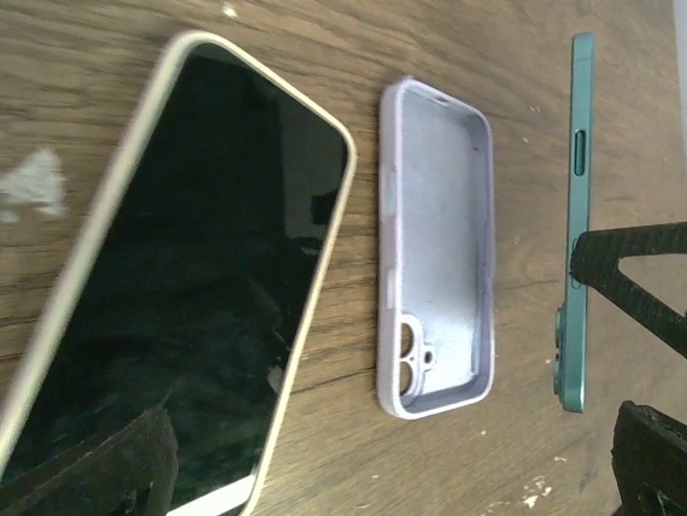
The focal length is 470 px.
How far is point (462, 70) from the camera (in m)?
0.260
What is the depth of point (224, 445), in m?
0.149
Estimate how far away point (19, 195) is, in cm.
12.5
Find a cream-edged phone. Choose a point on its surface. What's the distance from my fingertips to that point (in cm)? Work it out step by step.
Where the fingertips would meet: pixel (393, 436), depth ≈ 9.5 cm
Cream-edged phone: pixel (181, 297), depth ≈ 14.2 cm
Forward = object depth - fingertip depth = 14.2 - 9.5 = 4.7 cm
Right of the fingertips ≈ -6.4 cm
Down from the fingertips ≈ -2.5 cm
Total distance = sqrt(forward^2 + right^2 + down^2) = sqrt(4.7^2 + (-6.4)^2 + (-2.5)^2) = 8.3 cm
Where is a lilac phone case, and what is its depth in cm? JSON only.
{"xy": [436, 248], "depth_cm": 23.9}
